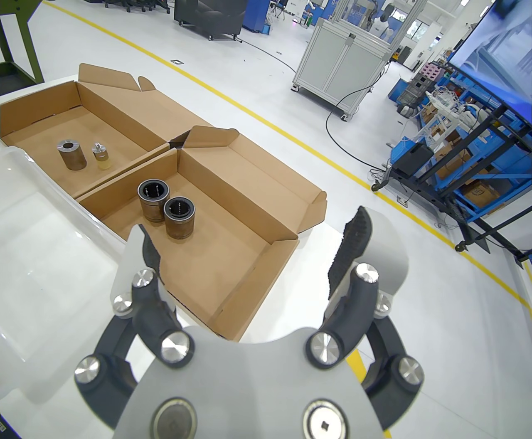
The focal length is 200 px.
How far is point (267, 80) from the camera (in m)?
2.705
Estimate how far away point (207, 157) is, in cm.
47.0
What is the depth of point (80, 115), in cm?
48.4
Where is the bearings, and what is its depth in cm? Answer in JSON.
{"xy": [178, 216], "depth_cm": 34.0}
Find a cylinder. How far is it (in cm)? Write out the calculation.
Location: (71, 155)
Edge pixels: (65, 140), (80, 169)
Size in the image = sqrt((80 - 65)^2 + (169 - 140)^2) = 33 px
Actual size: about 6.1 cm
Distance from the camera = focal length * actual size / size in the image = 200 * 6.1 / 33 = 37.0 cm
